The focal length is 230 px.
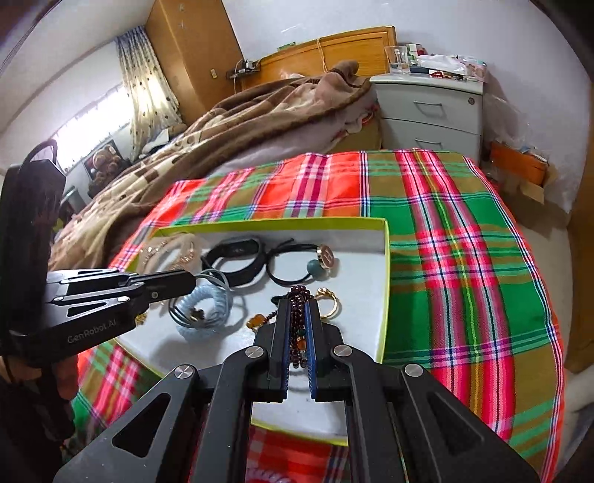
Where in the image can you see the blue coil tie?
(204, 308)

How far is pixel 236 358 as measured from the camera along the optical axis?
0.228 feet

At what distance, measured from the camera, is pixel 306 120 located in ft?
1.881

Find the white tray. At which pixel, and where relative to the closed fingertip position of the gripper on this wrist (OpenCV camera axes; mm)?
(371,297), offset (54, -2, 28)

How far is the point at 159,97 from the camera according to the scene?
5.770 feet

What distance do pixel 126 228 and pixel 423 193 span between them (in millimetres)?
614

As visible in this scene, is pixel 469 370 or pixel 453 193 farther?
pixel 453 193

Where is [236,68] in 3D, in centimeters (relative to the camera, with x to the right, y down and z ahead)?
(-50.2, -154.0, 144.9)

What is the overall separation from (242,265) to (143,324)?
0.427ft

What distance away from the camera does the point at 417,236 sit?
0.185 m

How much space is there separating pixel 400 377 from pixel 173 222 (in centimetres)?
37.3

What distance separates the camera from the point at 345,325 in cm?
14.8

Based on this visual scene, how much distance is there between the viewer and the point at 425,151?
282mm

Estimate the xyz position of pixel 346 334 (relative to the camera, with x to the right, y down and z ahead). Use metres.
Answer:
(0.034, 0.057, 0.144)

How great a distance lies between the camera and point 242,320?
17.2 cm

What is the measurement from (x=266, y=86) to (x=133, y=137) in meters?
1.619

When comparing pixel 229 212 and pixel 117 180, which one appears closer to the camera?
pixel 229 212

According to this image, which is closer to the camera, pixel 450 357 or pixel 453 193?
pixel 450 357

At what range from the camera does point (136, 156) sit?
1.816 meters
